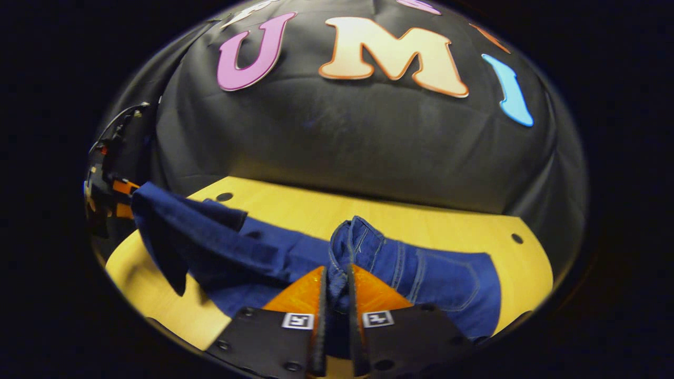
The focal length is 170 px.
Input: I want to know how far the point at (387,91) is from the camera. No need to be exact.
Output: 27 cm
